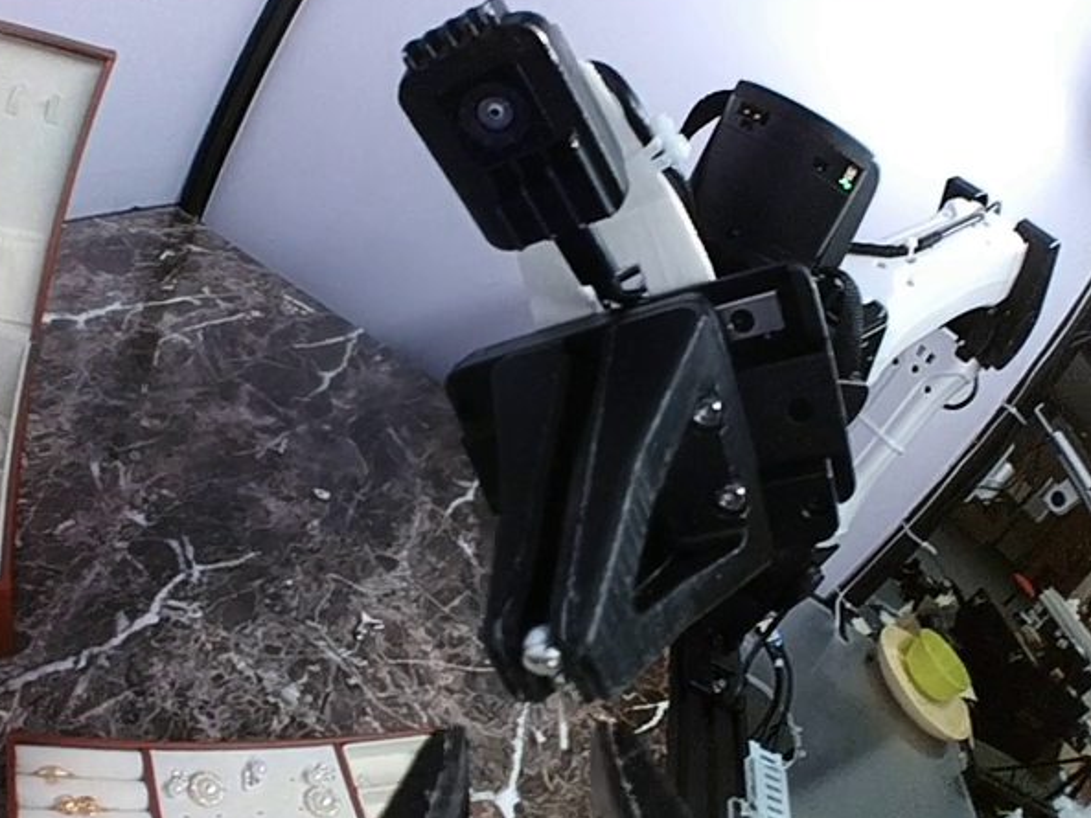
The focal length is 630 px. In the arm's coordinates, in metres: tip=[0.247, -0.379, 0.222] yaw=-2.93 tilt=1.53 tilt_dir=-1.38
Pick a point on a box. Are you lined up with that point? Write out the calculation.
Box: pixel (22, 90)
Going straight down, the gripper lands at: (531, 750)
Error right in the picture ≈ -0.309 m
Error up in the picture ≈ 0.234 m
Picture right, in the arm's axes = (cos(yaw), sin(yaw)) = (cos(-2.93), sin(-2.93)) = (-0.978, -0.210)
Picture up, in the arm's axes = (-sin(yaw), cos(yaw)) = (0.210, -0.978)
Move = error right × picture right + error up × picture up = -0.309 × (-0.978, -0.210) + 0.234 × (0.210, -0.978) = (0.351, -0.164) m
Goal = tip + move = (0.247, -0.379) + (0.351, -0.164) = (0.598, -0.543) m
Distance to move = √(0.351² + (-0.164)²) = 0.387 m
Lined up (within 0.02 m)? 0.387 ≥ 0.02, so no
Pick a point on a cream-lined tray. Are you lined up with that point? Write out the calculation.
Cream-lined tray: pixel (133, 798)
Going straight down, the gripper lands at: (531, 750)
Error right in the picture ≈ -0.069 m
Error up in the picture ≈ 0.038 m (measured in the arm's xy plane; from this camera angle, the point appears below the landing spot)
Picture right, in the arm's axes = (cos(yaw), sin(yaw)) = (cos(-2.93), sin(-2.93)) = (-0.978, -0.210)
Picture up, in the arm's axes = (-sin(yaw), cos(yaw)) = (0.210, -0.978)
Move = error right × picture right + error up × picture up = -0.069 × (-0.978, -0.210) + 0.038 × (0.210, -0.978) = (0.075, -0.023) m
Goal = tip + move = (0.247, -0.379) + (0.075, -0.023) = (0.322, -0.402) m
Distance to move = √(0.075² + (-0.023)²) = 0.078 m
Lined up (within 0.02 m)? 0.078 ≥ 0.02, so no
